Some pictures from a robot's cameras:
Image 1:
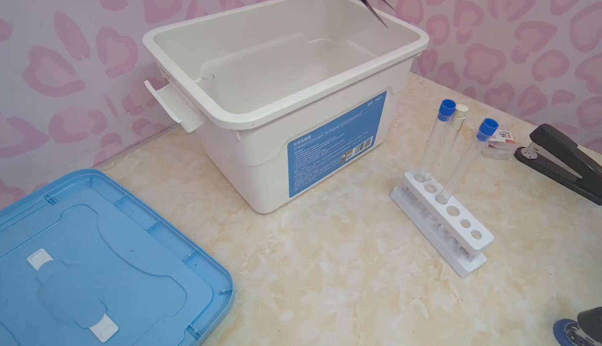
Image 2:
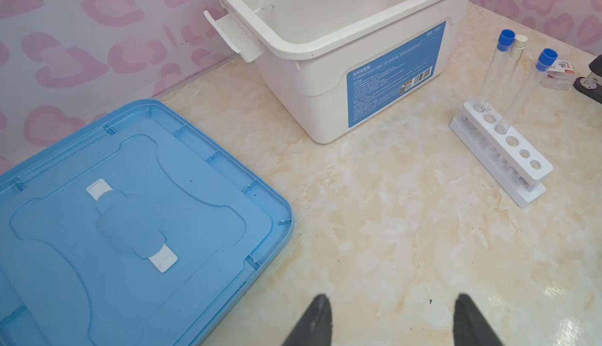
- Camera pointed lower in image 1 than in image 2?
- no
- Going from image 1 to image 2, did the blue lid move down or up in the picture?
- up
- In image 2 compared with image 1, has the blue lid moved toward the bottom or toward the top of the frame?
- toward the top
